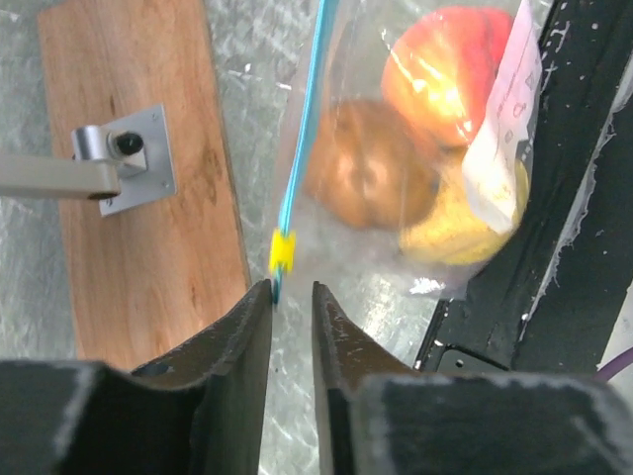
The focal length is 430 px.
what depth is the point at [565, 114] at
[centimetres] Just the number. 34.3
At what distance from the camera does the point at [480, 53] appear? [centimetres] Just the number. 20.7
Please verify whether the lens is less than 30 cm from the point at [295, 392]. no
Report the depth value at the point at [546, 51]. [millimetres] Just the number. 350
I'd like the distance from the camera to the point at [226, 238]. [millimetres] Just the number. 420
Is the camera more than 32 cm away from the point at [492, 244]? no
